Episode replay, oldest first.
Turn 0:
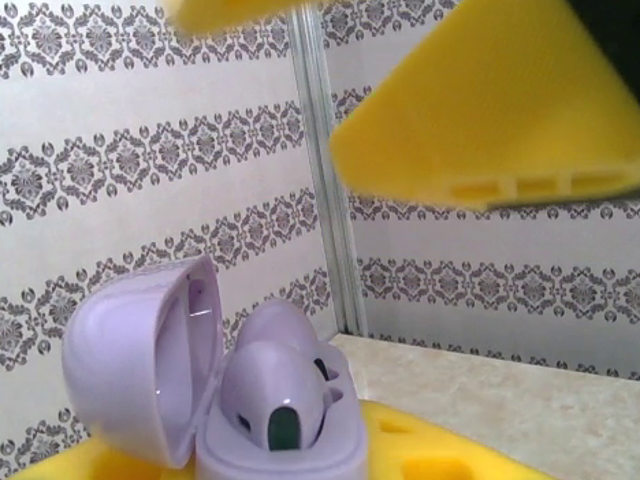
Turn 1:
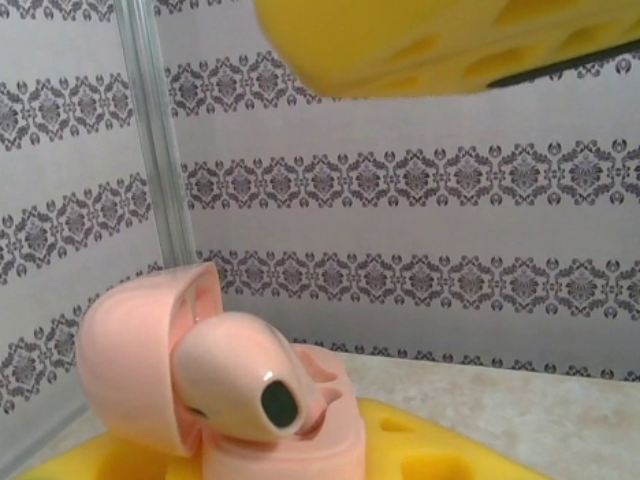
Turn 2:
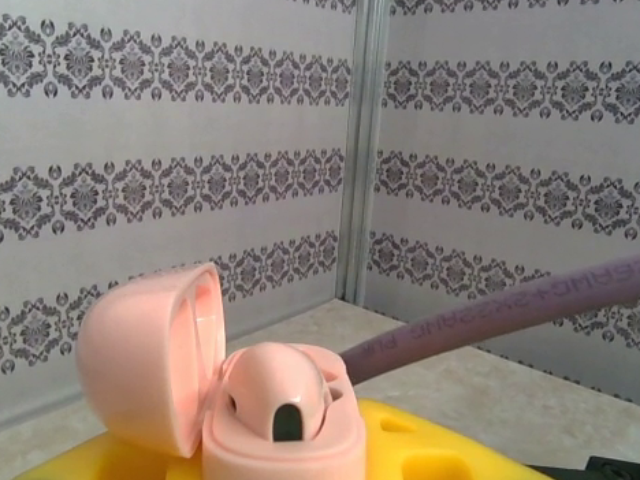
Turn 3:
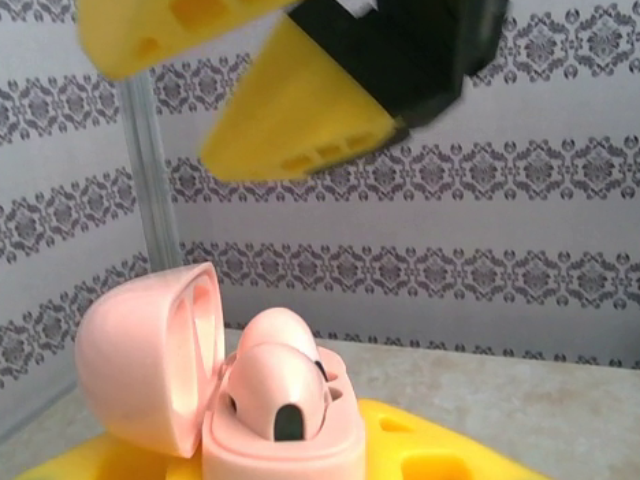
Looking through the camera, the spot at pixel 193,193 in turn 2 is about 25 inches away.
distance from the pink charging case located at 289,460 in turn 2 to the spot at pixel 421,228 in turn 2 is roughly 31 inches
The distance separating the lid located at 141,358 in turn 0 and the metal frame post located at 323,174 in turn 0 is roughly 32 inches.
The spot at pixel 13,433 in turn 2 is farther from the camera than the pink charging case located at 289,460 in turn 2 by 16 inches.
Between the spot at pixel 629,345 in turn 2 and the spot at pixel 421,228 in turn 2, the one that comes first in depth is the spot at pixel 629,345 in turn 2.
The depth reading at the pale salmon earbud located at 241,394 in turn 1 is 2 inches.
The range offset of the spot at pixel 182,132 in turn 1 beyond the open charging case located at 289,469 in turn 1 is 27 inches.
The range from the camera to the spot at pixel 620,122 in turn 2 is 26 inches.
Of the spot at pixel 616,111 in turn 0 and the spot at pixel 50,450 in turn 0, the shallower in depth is the spot at pixel 616,111 in turn 0.
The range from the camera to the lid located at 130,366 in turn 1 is 2 inches.
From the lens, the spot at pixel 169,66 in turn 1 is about 28 inches away.
